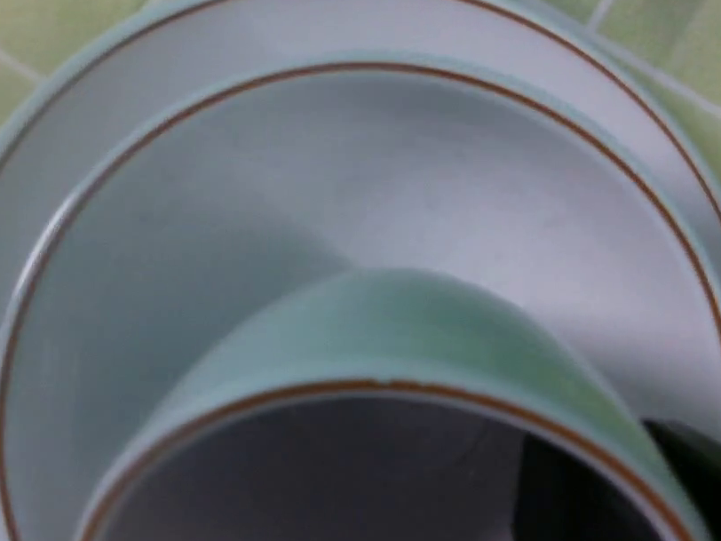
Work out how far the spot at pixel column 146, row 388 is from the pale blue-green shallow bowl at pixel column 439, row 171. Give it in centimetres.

Around 7.7 cm, point to point.

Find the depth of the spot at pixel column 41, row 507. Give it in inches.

6.3 in.

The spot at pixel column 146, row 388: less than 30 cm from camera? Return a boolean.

True

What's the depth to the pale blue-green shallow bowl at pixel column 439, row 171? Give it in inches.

Roughly 6.9 in.

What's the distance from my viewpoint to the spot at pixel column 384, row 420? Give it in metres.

Close to 0.165 m.

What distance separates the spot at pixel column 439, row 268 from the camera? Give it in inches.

It's 7.0 in away.

